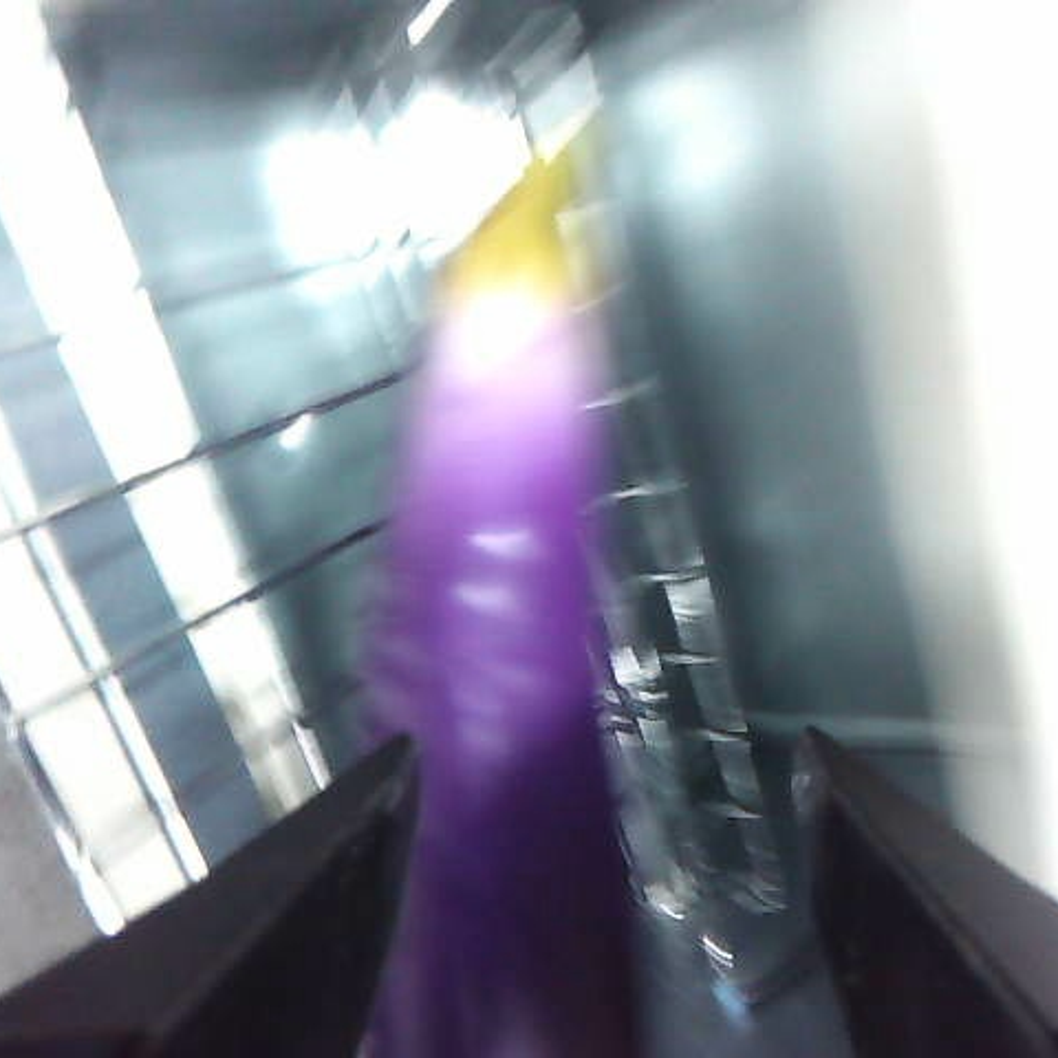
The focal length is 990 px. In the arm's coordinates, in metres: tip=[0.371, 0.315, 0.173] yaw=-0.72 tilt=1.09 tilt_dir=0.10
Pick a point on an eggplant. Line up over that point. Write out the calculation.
Eggplant: pixel (501, 730)
Where the gripper would land: (432, 776)
Error right in the image ≈ 0.006 m
Error up in the image ≈ 0.007 m
Image right, in the arm's axes = (cos(yaw), sin(yaw)) = (cos(-0.72), sin(-0.72)) = (0.752, -0.659)
Image up, in the arm's axes = (-sin(yaw), cos(yaw)) = (0.659, 0.752)
Move = error right × image right + error up × image up = 0.006 × (0.752, -0.659) + 0.007 × (0.659, 0.752) = (0.009, 0.001) m
New position = tip + move = (0.371, 0.315) + (0.009, 0.001) = (0.380, 0.316) m
Distance to move = √(0.009² + 0.001²) = 0.009 m
Already lined up (within 0.02 m)? 0.009 < 0.02, so yes
